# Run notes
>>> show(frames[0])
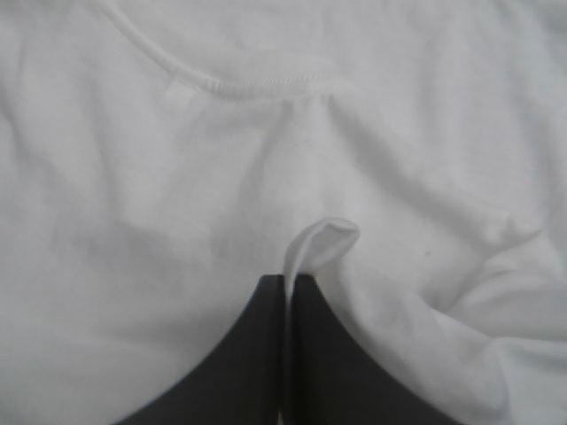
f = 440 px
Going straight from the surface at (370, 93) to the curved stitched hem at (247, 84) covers 2.4 in.
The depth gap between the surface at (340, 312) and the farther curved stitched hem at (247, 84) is 1.9 in.
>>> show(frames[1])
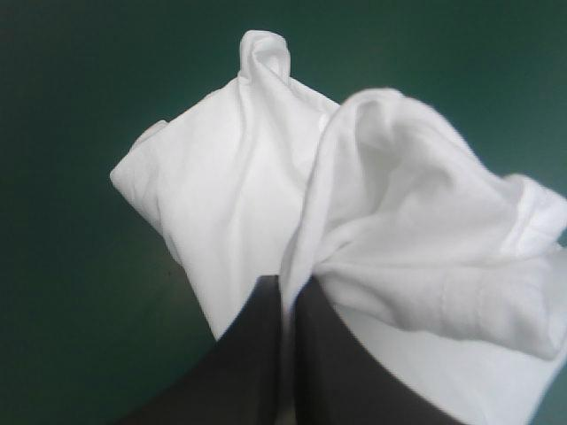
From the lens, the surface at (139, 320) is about 11.5 in away.
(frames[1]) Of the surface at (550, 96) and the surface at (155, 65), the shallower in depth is the surface at (550, 96).
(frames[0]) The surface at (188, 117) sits 8.7 in from the camera.
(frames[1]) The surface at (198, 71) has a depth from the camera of 14.2 in.
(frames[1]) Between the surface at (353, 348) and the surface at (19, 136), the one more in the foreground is the surface at (353, 348).
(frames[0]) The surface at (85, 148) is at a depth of 8.9 in.
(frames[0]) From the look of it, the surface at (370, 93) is 8.1 in from the camera.
